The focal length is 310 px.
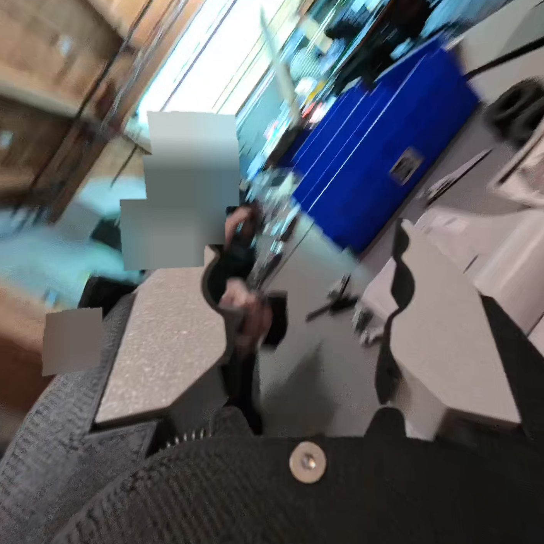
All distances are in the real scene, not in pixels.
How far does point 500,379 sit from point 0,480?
9.3cm

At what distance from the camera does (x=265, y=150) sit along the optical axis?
4723mm

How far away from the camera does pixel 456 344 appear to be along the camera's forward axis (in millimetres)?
71

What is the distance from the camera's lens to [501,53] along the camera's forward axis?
387mm

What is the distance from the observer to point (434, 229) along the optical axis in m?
0.312

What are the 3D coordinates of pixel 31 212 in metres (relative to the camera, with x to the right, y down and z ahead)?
(-3.325, -0.896, 4.779)

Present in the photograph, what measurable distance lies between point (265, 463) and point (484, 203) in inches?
12.25

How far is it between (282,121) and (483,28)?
4.483 metres

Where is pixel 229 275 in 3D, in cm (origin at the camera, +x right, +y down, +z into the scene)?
(-17.2, 0.0, 142.0)

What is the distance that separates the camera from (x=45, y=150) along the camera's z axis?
4.704 meters

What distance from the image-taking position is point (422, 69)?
34.2 cm

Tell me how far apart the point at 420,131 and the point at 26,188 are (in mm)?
5356

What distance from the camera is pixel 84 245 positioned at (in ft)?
17.497

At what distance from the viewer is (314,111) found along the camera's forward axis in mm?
2769
